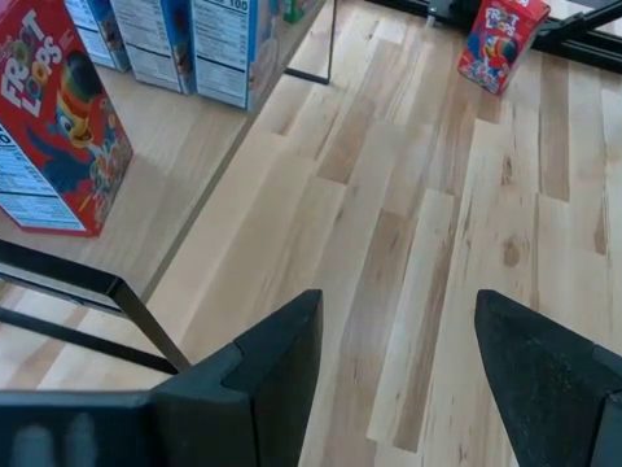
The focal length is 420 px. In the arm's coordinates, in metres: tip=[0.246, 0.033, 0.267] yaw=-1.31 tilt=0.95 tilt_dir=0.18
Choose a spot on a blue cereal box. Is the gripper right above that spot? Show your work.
Blue cereal box: at (236, 23)
Spot straight below the gripper: (340, 452)
Error right in the image ~ -0.089 m
Error up in the image ~ 0.214 m
Image right, in the arm's axes = (cos(yaw), sin(yaw)) = (cos(-1.31), sin(-1.31)) = (0.258, -0.966)
Image up, in the arm's axes = (-sin(yaw), cos(yaw)) = (0.966, 0.258)
Move = error right * image right + error up * image up = -0.089 * (0.258, -0.966) + 0.214 * (0.966, 0.258) = (0.184, 0.141) m
Target = tip + move = (0.246, 0.033) + (0.184, 0.141) = (0.430, 0.174) m
Length of the move = sqrt(0.184**2 + 0.141**2) = 0.232 m
Lined up (within 0.02 m)? 0.232 >= 0.02, so no
